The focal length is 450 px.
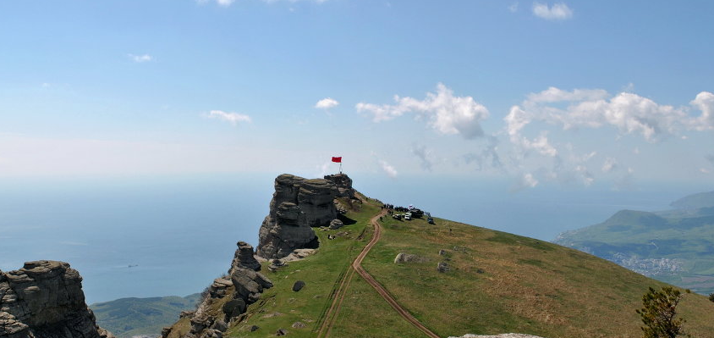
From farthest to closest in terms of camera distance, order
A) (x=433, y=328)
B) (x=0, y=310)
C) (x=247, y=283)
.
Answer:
1. (x=247, y=283)
2. (x=433, y=328)
3. (x=0, y=310)

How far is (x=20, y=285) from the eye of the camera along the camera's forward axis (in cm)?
4334

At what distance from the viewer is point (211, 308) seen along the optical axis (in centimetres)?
6379

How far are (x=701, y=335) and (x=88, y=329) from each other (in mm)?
72495

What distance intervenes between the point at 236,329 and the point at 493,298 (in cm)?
3391

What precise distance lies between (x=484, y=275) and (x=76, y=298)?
5457 cm

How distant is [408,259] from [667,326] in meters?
35.3

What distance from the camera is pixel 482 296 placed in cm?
6211

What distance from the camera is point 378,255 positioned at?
74.1 m

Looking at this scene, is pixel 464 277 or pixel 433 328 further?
pixel 464 277

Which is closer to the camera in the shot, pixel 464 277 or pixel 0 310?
pixel 0 310

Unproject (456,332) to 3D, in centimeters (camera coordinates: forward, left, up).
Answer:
(5259, -1137, -1894)

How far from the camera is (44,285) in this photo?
44753mm

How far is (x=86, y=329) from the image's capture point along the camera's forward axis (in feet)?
160

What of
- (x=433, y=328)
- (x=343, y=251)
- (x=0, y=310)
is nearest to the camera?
(x=0, y=310)

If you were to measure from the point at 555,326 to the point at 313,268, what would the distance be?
3366 centimetres

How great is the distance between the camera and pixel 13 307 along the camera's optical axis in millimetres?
42153

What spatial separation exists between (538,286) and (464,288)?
1258cm

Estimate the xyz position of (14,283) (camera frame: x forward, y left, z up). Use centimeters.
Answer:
(4316, 3390, -1145)

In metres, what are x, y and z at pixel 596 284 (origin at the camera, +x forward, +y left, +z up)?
(74.20, -38.34, -18.65)

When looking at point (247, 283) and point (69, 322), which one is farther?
point (247, 283)

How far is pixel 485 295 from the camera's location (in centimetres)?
6245

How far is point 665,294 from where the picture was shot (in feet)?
149
